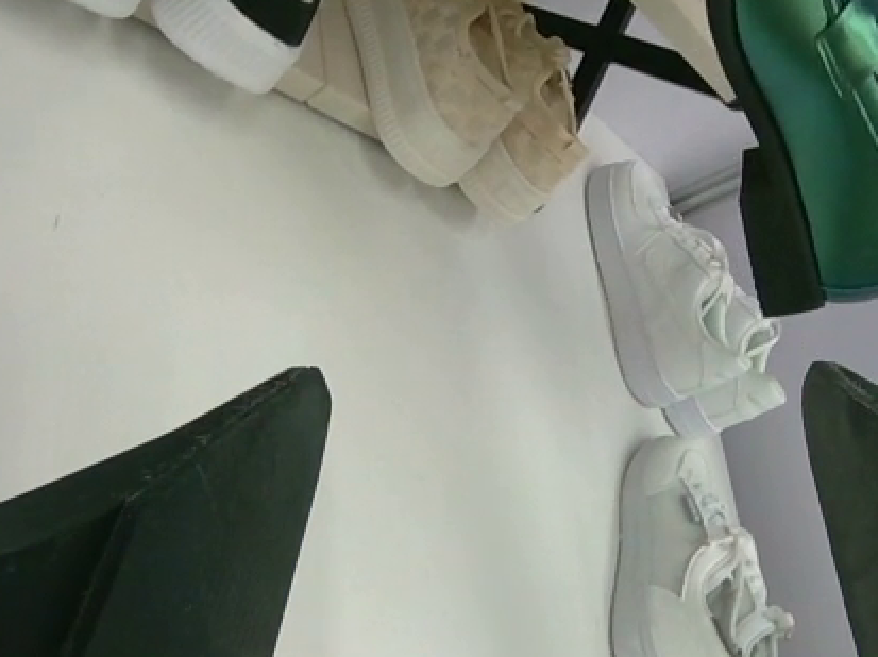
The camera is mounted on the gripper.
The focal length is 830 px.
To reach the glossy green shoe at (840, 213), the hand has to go right.
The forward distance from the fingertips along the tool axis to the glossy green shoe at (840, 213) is 20.7 cm.
